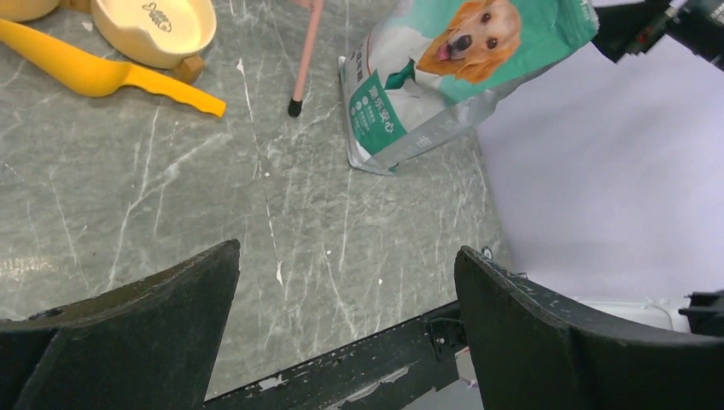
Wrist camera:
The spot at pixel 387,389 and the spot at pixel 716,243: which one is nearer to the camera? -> the spot at pixel 387,389
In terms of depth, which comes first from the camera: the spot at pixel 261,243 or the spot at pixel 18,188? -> the spot at pixel 18,188
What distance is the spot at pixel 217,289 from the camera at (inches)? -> 5.0 inches
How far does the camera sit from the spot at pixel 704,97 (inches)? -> 25.0 inches
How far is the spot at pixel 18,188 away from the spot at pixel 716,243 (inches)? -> 38.9 inches
